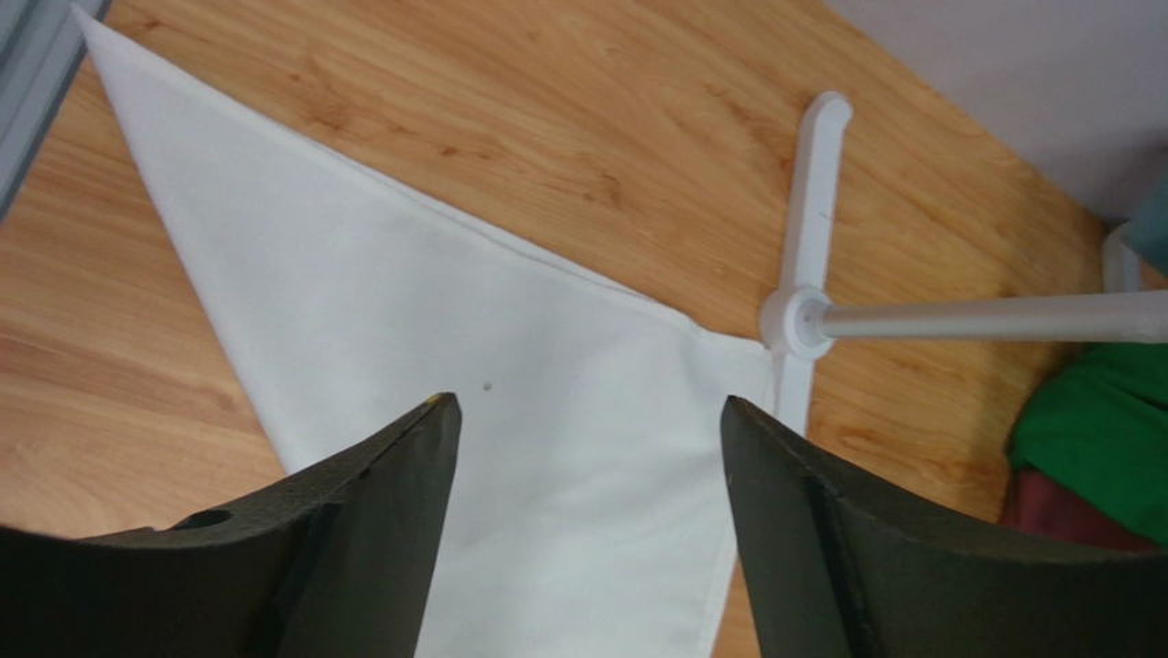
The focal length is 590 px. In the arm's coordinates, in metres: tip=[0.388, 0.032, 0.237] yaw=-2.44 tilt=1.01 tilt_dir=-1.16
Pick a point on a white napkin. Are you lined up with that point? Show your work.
White napkin: pixel (383, 305)
Spot straight below the gripper: (436, 387)
Error right in the picture ≈ -0.032 m
Error up in the picture ≈ 0.048 m
Picture right, in the arm's axes = (cos(yaw), sin(yaw)) = (cos(-2.44), sin(-2.44)) = (-0.764, -0.645)
Picture up, in the arm's axes = (-sin(yaw), cos(yaw)) = (0.645, -0.764)
Move = error right * picture right + error up * picture up = -0.032 * (-0.764, -0.645) + 0.048 * (0.645, -0.764) = (0.055, -0.016) m
Target = tip + move = (0.388, 0.032) + (0.055, -0.016) = (0.443, 0.016) m
Distance to move = sqrt(0.055^2 + (-0.016)^2) = 0.057 m
Lined up (within 0.02 m)? 0.057 >= 0.02, so no
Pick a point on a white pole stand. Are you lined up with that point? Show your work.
White pole stand: pixel (805, 321)
Spot straight below the gripper: (436, 387)
Error right in the picture ≈ 0.261 m
Error up in the picture ≈ 0.050 m
Picture right, in the arm's axes = (cos(yaw), sin(yaw)) = (cos(-2.44), sin(-2.44)) = (-0.764, -0.645)
Picture up, in the arm's axes = (-sin(yaw), cos(yaw)) = (0.645, -0.764)
Move = error right * picture right + error up * picture up = 0.261 * (-0.764, -0.645) + 0.050 * (0.645, -0.764) = (-0.167, -0.207) m
Target = tip + move = (0.388, 0.032) + (-0.167, -0.207) = (0.221, -0.175) m
Distance to move = sqrt((-0.167)^2 + (-0.207)^2) = 0.266 m
Lined up (within 0.02 m)? 0.266 >= 0.02, so no
